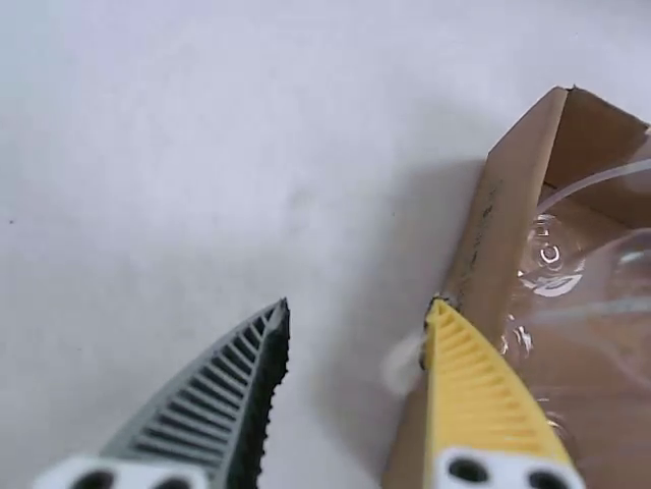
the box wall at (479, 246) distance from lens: 17.4 cm
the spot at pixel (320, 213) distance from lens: 19.6 cm
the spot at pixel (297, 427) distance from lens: 16.6 cm
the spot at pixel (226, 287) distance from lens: 18.0 cm
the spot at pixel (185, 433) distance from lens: 8.2 cm
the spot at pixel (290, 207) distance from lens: 19.5 cm
